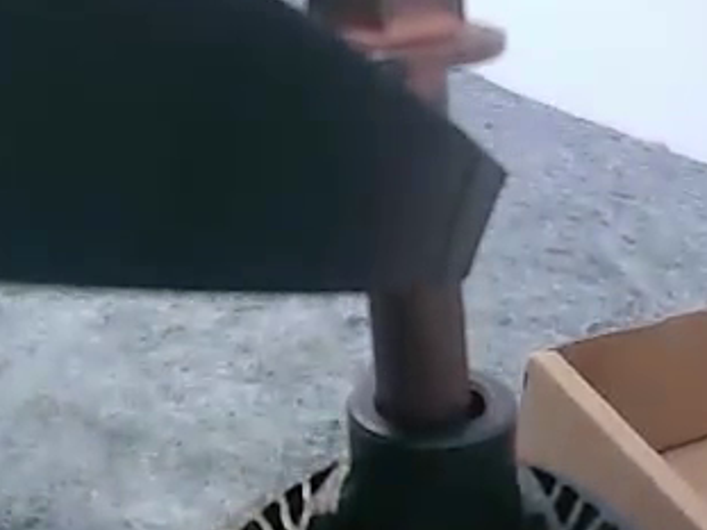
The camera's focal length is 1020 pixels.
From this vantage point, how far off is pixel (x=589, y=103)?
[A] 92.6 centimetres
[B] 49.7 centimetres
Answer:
B
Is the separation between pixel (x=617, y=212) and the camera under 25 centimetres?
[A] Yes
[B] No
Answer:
B
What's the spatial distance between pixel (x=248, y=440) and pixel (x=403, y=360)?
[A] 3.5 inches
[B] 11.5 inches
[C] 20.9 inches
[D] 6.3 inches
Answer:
D
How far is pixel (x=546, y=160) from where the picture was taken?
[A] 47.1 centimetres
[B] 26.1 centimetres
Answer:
A
